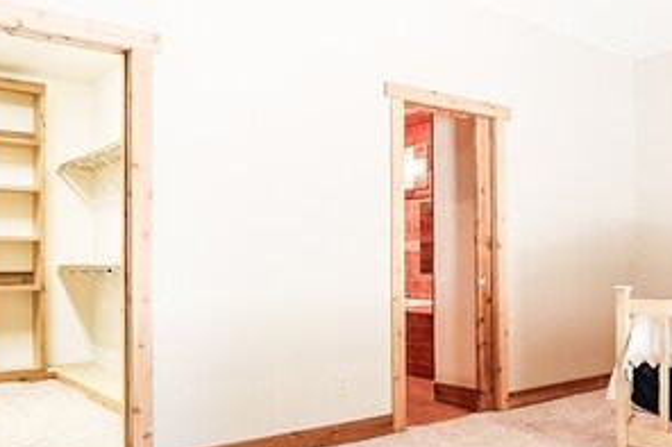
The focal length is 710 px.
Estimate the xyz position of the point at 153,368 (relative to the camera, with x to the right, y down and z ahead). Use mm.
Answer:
(-795, 656, 3293)

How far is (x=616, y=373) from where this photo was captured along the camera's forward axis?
325 centimetres

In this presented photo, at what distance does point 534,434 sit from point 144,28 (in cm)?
287

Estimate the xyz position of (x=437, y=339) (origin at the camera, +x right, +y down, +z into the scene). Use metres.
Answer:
(0.76, 0.87, 5.17)

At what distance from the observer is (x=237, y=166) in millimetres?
3602

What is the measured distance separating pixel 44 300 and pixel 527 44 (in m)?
4.62

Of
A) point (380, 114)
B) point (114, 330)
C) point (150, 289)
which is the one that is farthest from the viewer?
point (114, 330)

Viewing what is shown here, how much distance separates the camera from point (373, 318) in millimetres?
3993

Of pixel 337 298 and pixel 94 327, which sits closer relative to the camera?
pixel 337 298

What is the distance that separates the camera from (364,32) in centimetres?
407

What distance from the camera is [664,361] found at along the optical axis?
3038 millimetres

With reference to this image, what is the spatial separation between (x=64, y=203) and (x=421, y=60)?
4.03 meters

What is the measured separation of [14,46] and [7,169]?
4.10ft

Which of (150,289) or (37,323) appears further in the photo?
(37,323)

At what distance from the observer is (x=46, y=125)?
6829mm

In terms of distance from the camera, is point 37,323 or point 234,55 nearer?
point 234,55

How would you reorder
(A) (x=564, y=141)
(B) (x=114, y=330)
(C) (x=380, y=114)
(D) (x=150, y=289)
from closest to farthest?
(D) (x=150, y=289) < (C) (x=380, y=114) < (A) (x=564, y=141) < (B) (x=114, y=330)

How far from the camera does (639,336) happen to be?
10.3 ft

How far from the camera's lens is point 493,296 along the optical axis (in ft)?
14.9

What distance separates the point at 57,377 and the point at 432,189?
143 inches

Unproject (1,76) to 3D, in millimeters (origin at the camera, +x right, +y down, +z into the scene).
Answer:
(-2827, -1251, 6748)

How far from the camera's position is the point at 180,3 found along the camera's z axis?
3497mm

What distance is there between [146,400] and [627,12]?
4.24 meters
